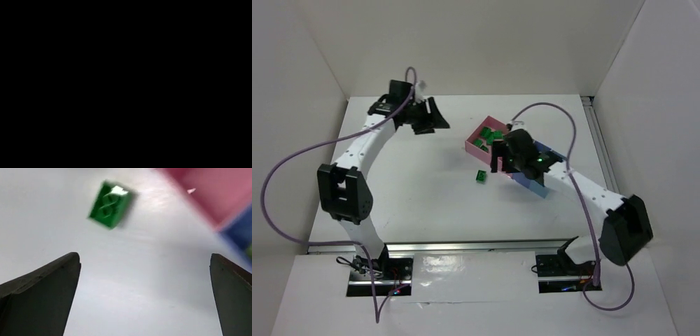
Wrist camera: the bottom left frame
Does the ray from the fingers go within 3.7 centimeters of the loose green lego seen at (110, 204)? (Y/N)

N

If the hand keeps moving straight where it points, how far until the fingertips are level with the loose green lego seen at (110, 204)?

11 centimeters

